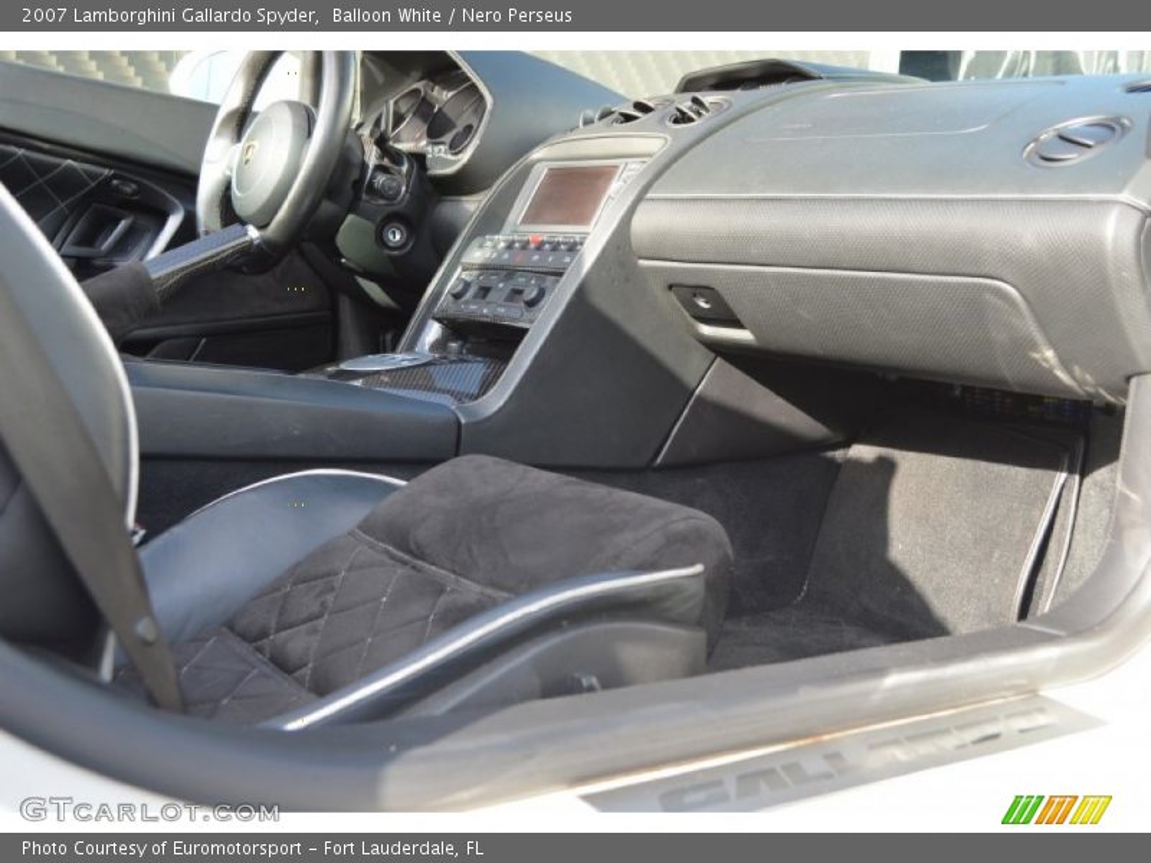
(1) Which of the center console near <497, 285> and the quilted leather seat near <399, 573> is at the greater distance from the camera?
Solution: the center console
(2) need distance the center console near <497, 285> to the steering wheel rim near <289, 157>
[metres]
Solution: 0.3 m
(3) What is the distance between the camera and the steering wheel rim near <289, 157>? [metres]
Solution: 2.5 m
